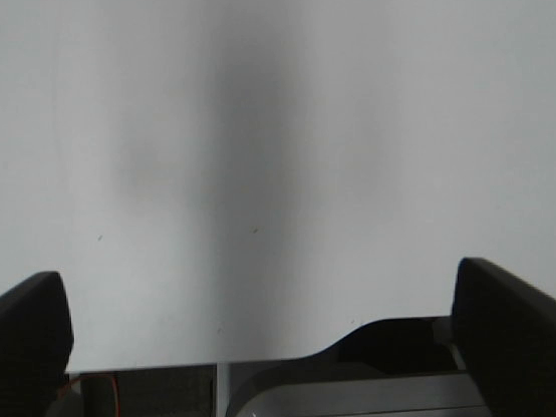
1. How far does the spot at pixel (x=28, y=21) lie from the point of view of this shot in centimeters? Tell me briefly.
Depth: 25.7 cm.
2. If I drew a straight line from the spot at pixel (x=369, y=231) to the spot at pixel (x=225, y=322), how long would it be in centimeters? Tell me briefly.
10.3 cm
3. What distance is there between the spot at pixel (x=28, y=21) and the spot at pixel (x=480, y=14) in centimeters? Answer in a sentence.
It comes to 25.5 cm.
4. If I'm looking through this camera, how far away is the spot at pixel (x=480, y=14) in centimeters? Tell me briefly.
About 29.5 cm from the camera.
